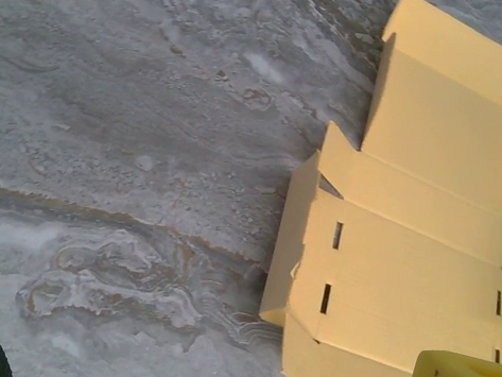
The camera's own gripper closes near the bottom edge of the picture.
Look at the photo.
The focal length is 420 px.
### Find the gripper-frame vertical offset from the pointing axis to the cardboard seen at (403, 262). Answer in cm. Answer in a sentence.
The gripper should go 8.7 centimeters down.

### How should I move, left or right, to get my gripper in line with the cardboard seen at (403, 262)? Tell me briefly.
Right.

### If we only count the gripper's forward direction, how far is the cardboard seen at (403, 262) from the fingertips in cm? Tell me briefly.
Still 19.0 centimeters.

